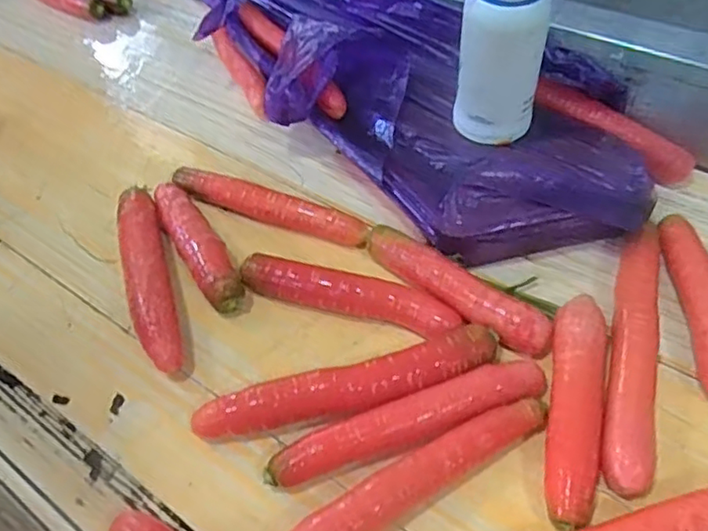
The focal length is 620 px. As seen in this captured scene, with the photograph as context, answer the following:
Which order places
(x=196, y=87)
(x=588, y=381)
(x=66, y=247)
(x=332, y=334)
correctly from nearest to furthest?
(x=588, y=381), (x=332, y=334), (x=66, y=247), (x=196, y=87)

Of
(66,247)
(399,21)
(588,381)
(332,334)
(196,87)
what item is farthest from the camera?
(196,87)

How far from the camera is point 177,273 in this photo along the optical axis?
24.23 inches

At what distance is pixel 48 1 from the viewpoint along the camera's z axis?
1.039 metres

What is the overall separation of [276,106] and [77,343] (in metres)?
0.334

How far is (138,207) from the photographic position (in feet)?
2.189

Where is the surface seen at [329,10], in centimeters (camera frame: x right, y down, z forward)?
(-3.4, -34.6, 84.1)

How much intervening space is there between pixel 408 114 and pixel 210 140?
269 mm

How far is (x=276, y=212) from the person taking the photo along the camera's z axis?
2.199ft

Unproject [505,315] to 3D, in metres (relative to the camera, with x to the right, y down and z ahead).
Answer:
(0.132, 0.043, 0.543)

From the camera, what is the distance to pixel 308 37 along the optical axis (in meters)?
0.737

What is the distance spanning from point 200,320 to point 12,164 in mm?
411

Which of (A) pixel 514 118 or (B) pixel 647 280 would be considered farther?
(A) pixel 514 118

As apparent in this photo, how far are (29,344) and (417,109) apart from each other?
0.477 m

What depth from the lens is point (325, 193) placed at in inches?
28.21

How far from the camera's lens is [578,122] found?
27.29 inches

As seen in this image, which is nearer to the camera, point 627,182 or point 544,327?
point 544,327

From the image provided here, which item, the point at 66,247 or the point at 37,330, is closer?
the point at 37,330

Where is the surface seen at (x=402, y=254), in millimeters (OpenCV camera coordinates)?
(47, -10, 607)

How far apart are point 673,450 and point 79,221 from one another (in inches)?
25.03

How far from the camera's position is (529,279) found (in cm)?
61.1

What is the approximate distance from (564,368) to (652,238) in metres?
0.182

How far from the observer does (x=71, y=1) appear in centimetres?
103.5
